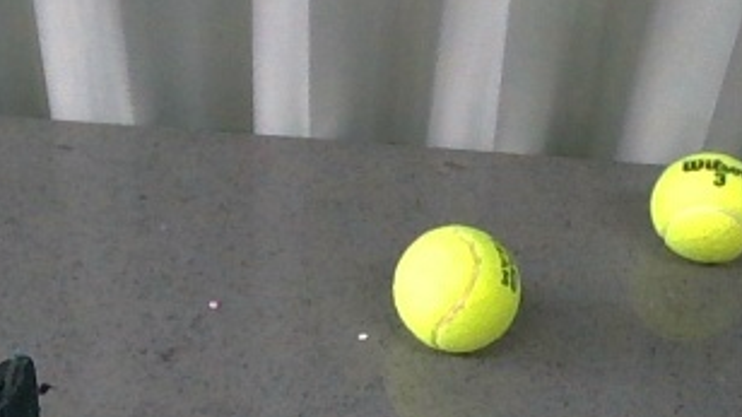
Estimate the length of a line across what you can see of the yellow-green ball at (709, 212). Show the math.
True size ≈ 6.8 cm
Edges: (709, 153), (709, 261)
Size in the image = 261 − 153 = 108 px
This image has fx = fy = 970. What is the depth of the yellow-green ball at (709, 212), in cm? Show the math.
Depth = focal length × true size / size in the image = 970 × 6.8 / 108 = 61.1 cm
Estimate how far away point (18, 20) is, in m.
0.71
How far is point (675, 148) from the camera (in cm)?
71.0
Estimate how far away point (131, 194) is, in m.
0.65
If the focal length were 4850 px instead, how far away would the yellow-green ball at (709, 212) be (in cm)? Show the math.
Depth = focal length × true size / size in the image = 4850 × 6.8 / 108 = 305.4 cm
